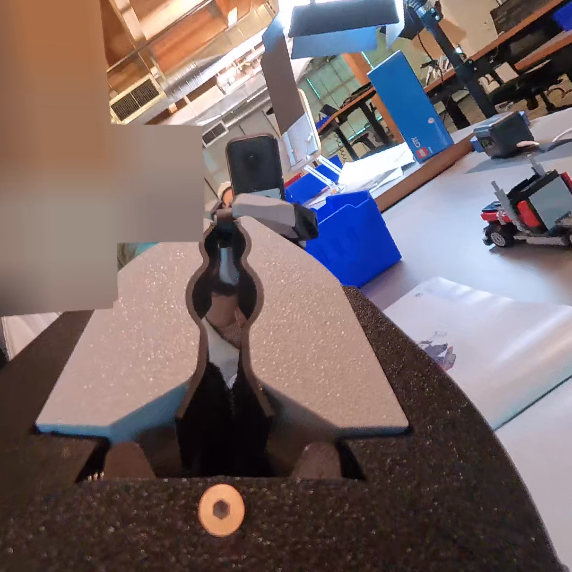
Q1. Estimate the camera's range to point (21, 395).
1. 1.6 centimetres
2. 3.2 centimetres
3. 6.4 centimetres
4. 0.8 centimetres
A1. 3. 6.4 centimetres

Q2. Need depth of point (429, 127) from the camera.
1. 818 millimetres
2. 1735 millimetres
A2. 1. 818 millimetres

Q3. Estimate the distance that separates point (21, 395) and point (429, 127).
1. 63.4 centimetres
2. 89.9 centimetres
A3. 2. 89.9 centimetres

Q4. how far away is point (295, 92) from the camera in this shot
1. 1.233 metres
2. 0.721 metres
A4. 1. 1.233 metres

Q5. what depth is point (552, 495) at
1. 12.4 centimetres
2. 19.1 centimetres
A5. 2. 19.1 centimetres

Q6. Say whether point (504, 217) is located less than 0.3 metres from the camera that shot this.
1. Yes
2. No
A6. 2. No

